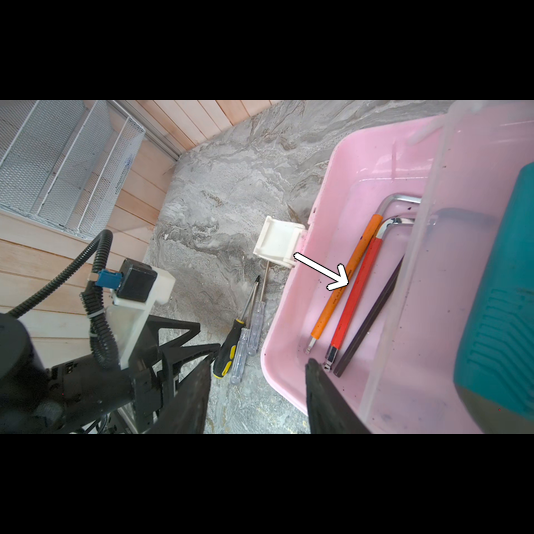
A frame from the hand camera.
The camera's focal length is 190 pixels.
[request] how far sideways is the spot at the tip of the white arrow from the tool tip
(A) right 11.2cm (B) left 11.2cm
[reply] A
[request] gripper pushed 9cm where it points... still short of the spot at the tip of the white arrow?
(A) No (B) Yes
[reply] B
